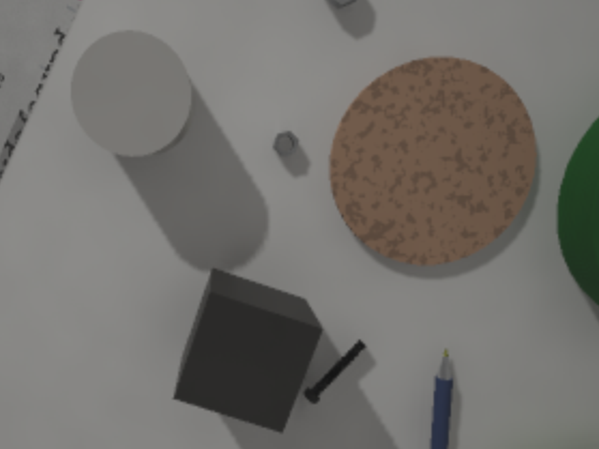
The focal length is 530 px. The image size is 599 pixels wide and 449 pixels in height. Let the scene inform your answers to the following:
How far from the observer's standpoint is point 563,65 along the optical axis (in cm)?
24.7

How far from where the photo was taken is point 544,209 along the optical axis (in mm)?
254

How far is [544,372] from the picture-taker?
0.864 ft

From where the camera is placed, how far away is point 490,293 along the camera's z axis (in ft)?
0.836

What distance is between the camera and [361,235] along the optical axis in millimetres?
239

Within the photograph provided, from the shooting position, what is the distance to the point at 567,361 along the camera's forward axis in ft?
0.867

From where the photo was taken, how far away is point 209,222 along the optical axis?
0.232 meters

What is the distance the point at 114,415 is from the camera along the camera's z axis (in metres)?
0.236

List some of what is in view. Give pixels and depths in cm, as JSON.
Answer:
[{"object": "cube", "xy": [247, 351], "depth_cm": 19.6}, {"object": "coaster", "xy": [432, 160], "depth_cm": 24.0}, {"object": "bolt", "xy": [333, 372], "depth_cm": 24.3}, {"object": "nut", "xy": [293, 138], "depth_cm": 22.9}, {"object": "cap", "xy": [132, 95], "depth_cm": 19.5}]
